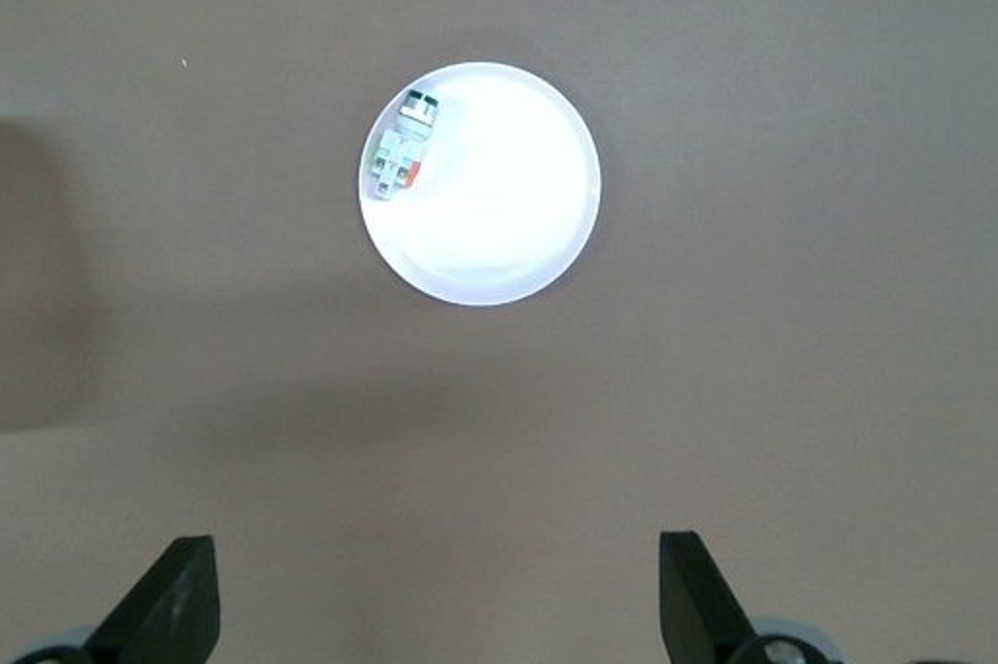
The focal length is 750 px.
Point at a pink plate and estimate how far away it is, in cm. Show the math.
Position in the image: (525, 222)
Edge pixels: (358, 184), (600, 184)
Span in the image = 600 - 358 = 242 px
Physical span ≈ 18.5 cm
Distance = focal length * physical span / span in the image = 750 * 18.5 / 242 = 57.3 cm
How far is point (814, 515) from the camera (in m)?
0.610
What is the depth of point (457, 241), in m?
0.592
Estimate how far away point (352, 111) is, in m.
0.584
